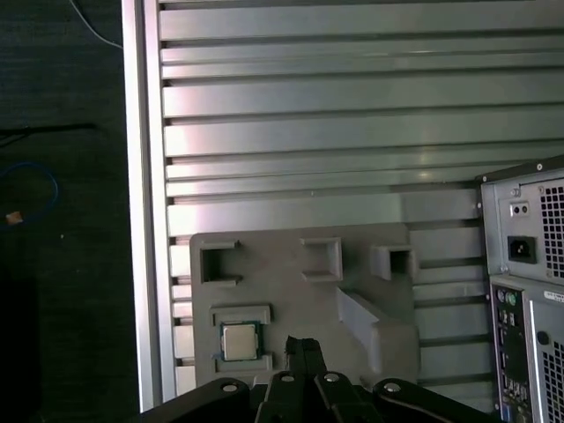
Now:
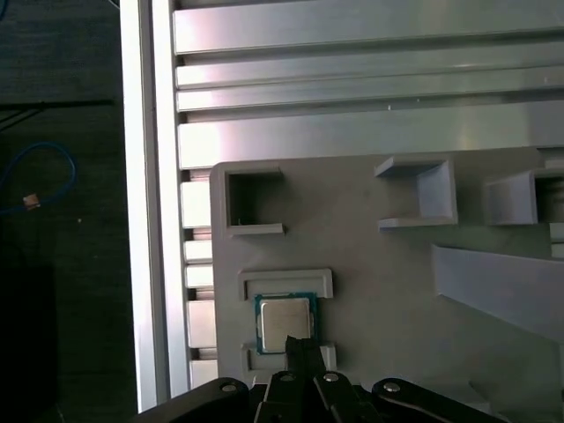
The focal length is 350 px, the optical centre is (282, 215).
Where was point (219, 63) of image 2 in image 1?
[196, 162]
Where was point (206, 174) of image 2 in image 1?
[187, 239]
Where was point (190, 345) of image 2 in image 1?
[176, 356]
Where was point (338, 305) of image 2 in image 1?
[274, 328]
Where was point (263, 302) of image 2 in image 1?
[225, 327]
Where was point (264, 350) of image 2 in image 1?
[226, 359]
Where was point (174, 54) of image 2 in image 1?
[165, 156]
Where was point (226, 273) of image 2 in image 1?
[201, 309]
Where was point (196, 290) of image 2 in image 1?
[180, 318]
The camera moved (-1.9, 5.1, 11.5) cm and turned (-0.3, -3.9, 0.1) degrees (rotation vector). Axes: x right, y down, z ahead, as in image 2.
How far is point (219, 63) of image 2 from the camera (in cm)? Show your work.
Same point in image 1: (196, 162)
Lens distortion: small
Without the rotation = (196, 162) rotated by (0.3, 3.9, -0.1) degrees = (221, 161)
Disparity in y = 161 - 63 = 98 px
Pixels from centre = 161 - 215 = -54 px
Depth = (focal length · move down - pixels from centre · move ahead) / disparity = (350 · 5.1 - (-54) · 11.5) / 98 = (1785 - (-621)) / 98 = 2406 / 98 = 24.6 cm
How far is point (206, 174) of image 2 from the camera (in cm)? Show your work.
Same point in image 1: (187, 239)
Lens distortion: small
Without the rotation = (187, 239) rotated by (0.3, 3.9, -0.1) degrees = (212, 237)
Disparity in y = 237 - 174 = 63 px
Pixels from centre = 237 - 215 = 22 px
Depth = (focal length · move down - pixels from centre · move ahead) / disparity = (350 · 5.1 - 22 · 11.5) / 63 = (1785 - 253) / 63 = 1532 / 63 = 24.3 cm
